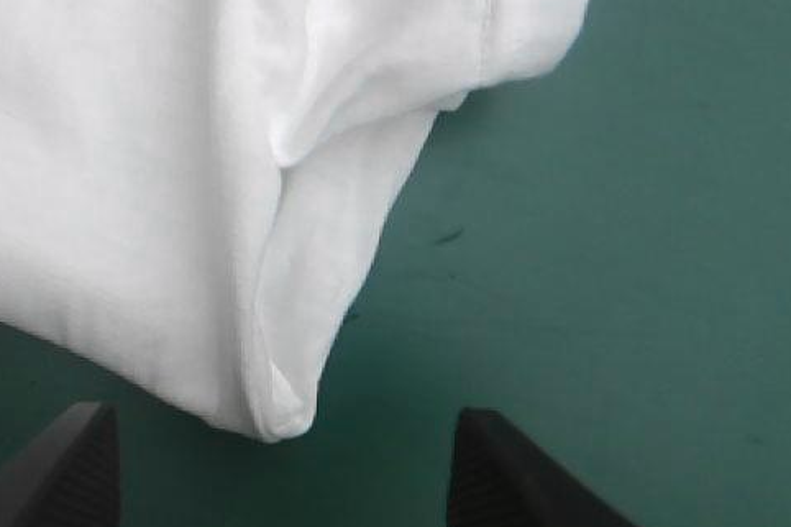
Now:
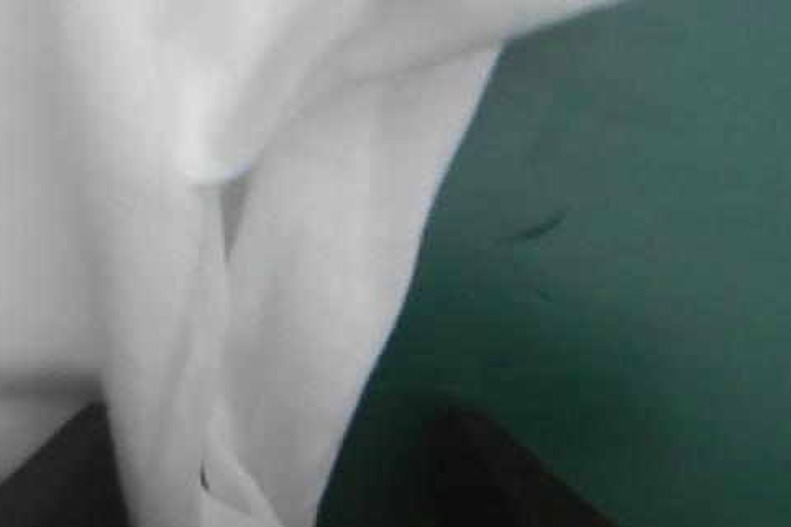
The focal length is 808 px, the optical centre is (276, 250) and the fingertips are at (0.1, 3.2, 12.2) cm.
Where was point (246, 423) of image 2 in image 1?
[277, 329]
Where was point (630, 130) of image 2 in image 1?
[502, 183]
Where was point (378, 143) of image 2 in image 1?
[361, 170]
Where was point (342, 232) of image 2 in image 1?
[339, 221]
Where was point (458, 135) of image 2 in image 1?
[405, 176]
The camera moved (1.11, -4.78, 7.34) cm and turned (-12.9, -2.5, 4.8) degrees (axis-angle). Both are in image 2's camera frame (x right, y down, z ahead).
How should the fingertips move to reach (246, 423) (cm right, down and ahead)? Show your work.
Same point in image 1: (277, 329)
Lens distortion: small
Without the rotation = (277, 329) rotated by (12.9, 2.5, -4.8) degrees = (311, 145)
Disparity in y = 145 - 423 = -278 px
Pixels from centre = 145 - 250 = -105 px
Depth = (focal length · move down - pixels from centre · move ahead) / disparity = (808 · (-4.78) - (-105) · 7.34) / (-278) = (-3862.24 - (-770.7)) / (-278) = -3091.54 / (-278) = 11.1 cm
Right of the camera = (x - centre x) · depth / focal length = (246 - 276) · 11.1 / 808 = -0.4 cm
Down from the camera = (y - centre y) · depth / focal length = (423 - 250) · 11.1 / 808 = 2.4 cm
Offset = (right, down, depth) - fingertips = (-0.4, 2.4, 11.1) - (0.1, 3.2, 12.2) = (-0.5, -0.8, -1.1) cm
Between the fingers? maybe
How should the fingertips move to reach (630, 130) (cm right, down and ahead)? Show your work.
Same point in image 1: (502, 183)
Lens distortion: small
Without the rotation = (502, 183) rotated by (12.9, 2.5, -4.8) degrees = (538, -31)
Disparity in y = -31 - 130 = -161 px
Pixels from centre = -31 - 250 = -281 px
Depth = (focal length · move down - pixels from centre · move ahead) / disparity = (808 · (-4.78) - (-281) · 7.34) / (-161) = (-3862.24 - (-2062.54)) / (-161) = -1799.7 / (-161) = 11.2 cm
Right of the camera = (x - centre x) · depth / focal length = (630 - 276) · 11.2 / 808 = 4.9 cm
Down from the camera = (y - centre y) · depth / focal length = (130 - 250) · 11.2 / 808 = -1.7 cm
Offset = (right, down, depth) - fingertips = (4.9, -1.7, 11.2) - (0.1, 3.2, 12.2) = (4.8, -4.9, -1.0) cm
Between the fingers? no
